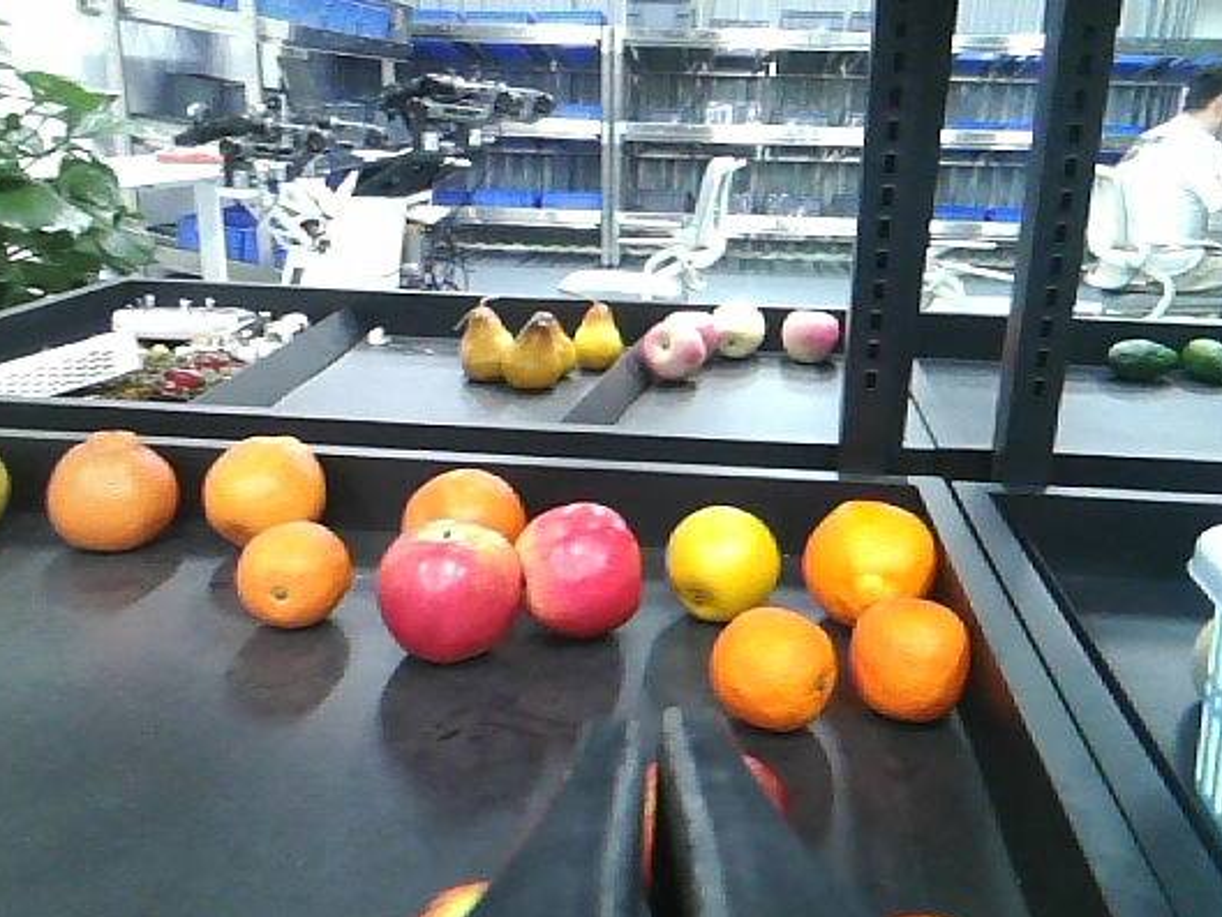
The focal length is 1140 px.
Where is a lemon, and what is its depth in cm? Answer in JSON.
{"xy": [719, 548], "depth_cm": 80.2}
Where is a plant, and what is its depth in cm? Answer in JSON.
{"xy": [33, 213], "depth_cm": 222.6}
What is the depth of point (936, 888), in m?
0.555
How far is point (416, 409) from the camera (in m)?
1.354
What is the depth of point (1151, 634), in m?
0.842
